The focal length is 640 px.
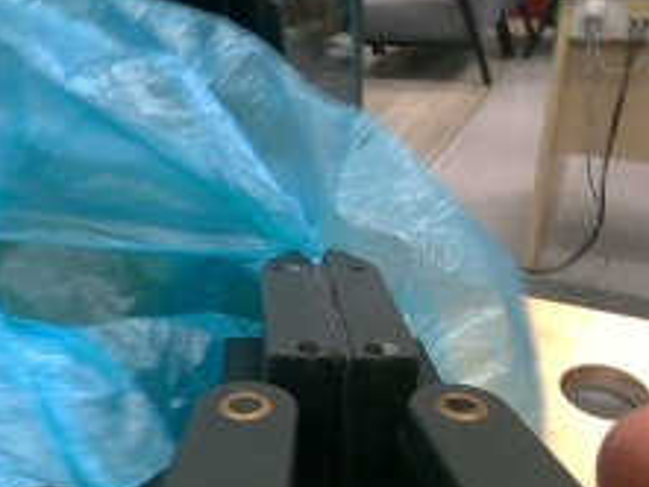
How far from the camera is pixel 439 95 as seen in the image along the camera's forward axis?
10.271 ft

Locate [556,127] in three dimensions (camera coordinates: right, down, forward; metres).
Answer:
(0.540, -0.272, 1.570)

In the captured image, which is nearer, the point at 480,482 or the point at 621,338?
the point at 480,482

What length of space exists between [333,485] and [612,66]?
1.538 metres

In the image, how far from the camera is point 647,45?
4.576 ft

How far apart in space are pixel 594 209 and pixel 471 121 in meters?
0.892

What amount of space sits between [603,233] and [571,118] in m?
0.530

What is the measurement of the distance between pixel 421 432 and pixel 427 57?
12.948ft

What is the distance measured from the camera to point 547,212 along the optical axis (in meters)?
1.794

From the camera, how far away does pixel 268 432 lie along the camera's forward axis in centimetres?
6.7

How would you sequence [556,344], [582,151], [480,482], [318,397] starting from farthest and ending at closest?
[582,151] > [556,344] > [318,397] > [480,482]

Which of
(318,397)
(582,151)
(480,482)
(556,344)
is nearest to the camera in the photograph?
(480,482)

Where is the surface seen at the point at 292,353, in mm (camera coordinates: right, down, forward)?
(-4, 14, 81)

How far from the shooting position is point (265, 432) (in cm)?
6.7

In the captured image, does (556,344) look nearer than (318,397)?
No

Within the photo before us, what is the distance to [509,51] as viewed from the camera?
376.6 centimetres

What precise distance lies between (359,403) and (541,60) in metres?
3.903

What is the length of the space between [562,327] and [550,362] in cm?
4.1

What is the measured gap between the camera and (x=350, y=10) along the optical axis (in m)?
1.883

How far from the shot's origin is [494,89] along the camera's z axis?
125.53 inches

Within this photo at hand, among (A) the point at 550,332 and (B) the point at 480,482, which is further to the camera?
(A) the point at 550,332

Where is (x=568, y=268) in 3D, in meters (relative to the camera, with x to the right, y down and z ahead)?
(0.646, 0.069, 1.775)

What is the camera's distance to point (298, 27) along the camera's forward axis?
1624 millimetres
